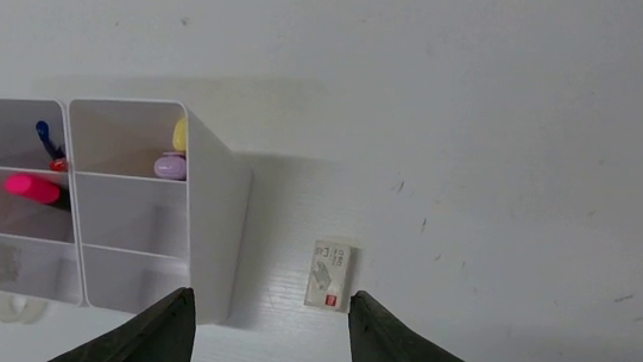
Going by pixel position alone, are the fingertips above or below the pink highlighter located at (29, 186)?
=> below
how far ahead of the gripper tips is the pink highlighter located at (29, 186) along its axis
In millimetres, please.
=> approx. 178 mm
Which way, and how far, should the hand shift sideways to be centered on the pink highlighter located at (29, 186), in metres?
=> left 0.195 m
